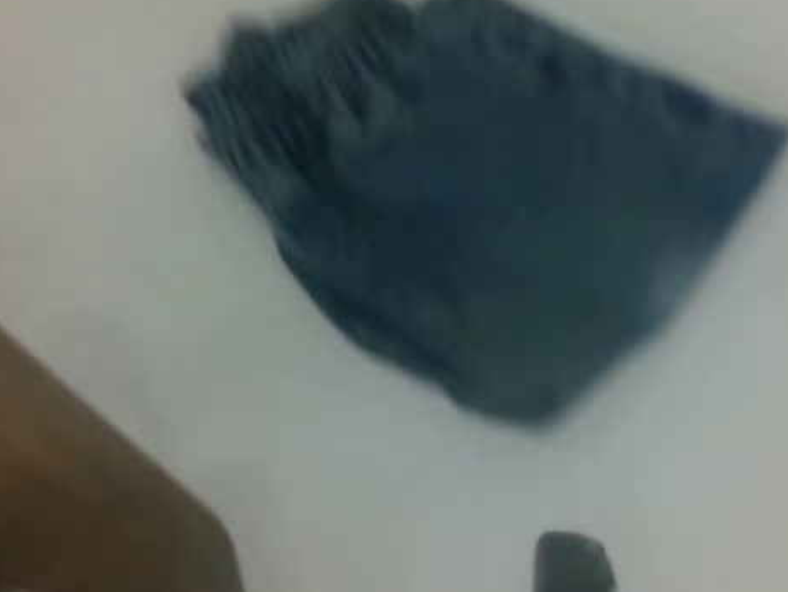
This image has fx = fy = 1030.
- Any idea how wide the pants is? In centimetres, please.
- ~30 cm
